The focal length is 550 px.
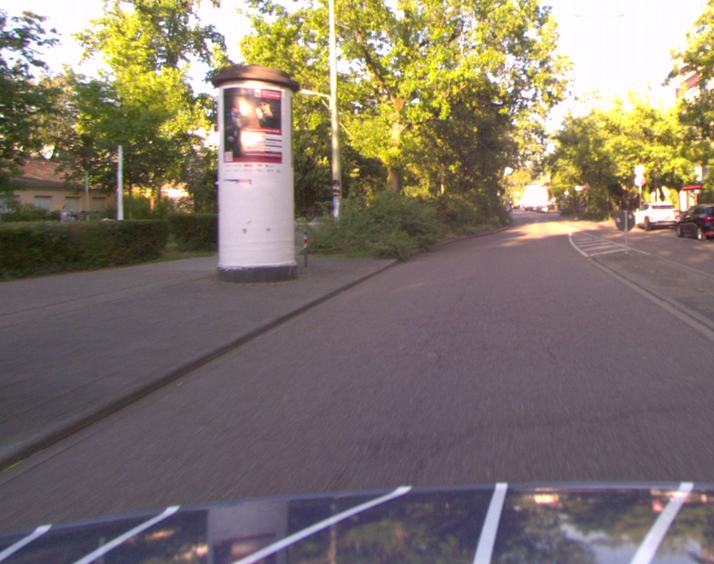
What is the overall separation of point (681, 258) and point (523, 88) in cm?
1275

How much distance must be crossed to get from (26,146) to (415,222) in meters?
14.6

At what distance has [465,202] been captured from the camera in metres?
30.5

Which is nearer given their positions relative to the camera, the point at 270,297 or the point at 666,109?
the point at 270,297

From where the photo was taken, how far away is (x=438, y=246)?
2161 cm

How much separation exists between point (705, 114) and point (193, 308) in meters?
15.5

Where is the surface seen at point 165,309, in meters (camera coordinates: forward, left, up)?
(9.87, 2.80, -0.36)

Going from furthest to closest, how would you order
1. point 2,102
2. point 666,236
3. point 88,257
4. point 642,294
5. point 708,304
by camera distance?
point 666,236, point 2,102, point 88,257, point 642,294, point 708,304

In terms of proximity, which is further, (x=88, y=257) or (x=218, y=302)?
(x=88, y=257)

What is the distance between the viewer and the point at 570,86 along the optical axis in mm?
22287

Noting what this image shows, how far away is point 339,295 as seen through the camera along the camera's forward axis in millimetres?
10907

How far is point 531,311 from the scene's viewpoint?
26.7 ft

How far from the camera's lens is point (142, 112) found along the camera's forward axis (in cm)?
1757

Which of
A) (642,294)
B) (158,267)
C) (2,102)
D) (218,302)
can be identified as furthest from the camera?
(2,102)

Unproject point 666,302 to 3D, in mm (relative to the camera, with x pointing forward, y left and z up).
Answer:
(7794, -4854, -399)

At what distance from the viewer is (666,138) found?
28.8m

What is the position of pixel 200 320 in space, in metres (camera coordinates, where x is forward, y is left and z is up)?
(8.87, 2.05, -0.50)

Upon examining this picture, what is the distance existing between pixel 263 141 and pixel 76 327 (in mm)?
4498

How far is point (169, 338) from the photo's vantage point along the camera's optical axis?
7.79m

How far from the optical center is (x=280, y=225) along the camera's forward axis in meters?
11.6

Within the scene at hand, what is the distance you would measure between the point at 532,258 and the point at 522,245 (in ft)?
16.9

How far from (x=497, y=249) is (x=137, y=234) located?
11043mm
